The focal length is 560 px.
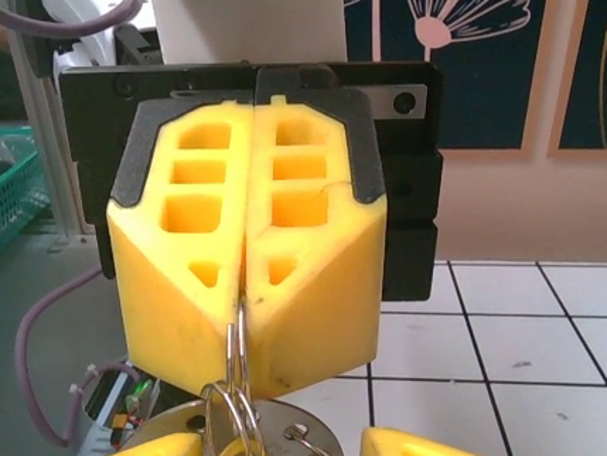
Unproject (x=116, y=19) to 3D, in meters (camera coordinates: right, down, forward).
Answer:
(-0.104, -0.117, 0.310)

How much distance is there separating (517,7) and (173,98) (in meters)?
0.59

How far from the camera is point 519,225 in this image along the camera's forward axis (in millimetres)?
717

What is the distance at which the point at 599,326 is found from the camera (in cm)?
55.3

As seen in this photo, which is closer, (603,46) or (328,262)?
(328,262)

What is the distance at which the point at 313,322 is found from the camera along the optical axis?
9.0cm

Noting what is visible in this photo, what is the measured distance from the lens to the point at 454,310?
1.906 feet

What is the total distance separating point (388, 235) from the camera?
0.16m

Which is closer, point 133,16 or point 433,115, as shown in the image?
point 433,115

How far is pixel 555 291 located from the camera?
24.05 inches

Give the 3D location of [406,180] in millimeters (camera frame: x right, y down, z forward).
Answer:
(28, -13, 157)

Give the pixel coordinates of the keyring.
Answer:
(235,409)

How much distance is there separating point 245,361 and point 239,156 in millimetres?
44

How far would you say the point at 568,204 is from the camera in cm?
70.4

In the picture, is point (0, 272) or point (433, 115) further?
point (0, 272)

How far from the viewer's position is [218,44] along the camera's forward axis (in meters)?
0.16

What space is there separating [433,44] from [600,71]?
0.19 metres

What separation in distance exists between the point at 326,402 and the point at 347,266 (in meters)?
0.40
